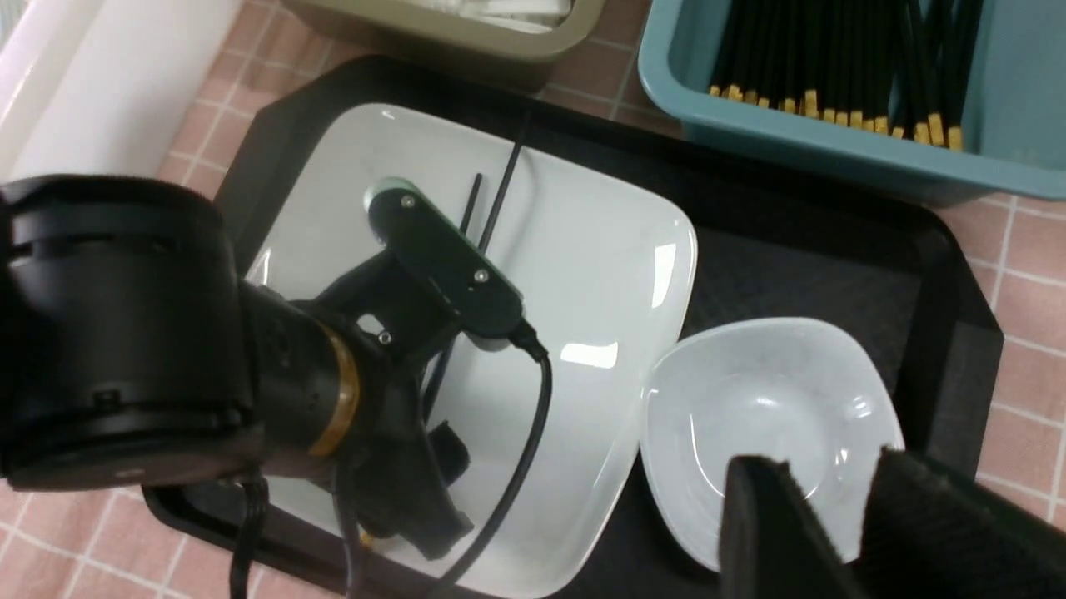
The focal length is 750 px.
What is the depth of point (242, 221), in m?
0.44
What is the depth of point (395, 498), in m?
0.31
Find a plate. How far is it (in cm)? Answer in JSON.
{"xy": [594, 240], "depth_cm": 43.9}
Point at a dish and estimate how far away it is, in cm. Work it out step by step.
Pixel: (764, 388)
Edge pixels: (641, 452), (901, 432)
Size in pixels = √((901 - 641)² + (452 - 432)²) = 261 px
True size ≈ 13.0 cm
Distance = focal length × true size / size in pixels = 750 × 13.0 / 261 = 37.4 cm
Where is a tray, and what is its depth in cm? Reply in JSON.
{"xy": [819, 250], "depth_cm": 43.7}
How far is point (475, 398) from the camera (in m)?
0.42
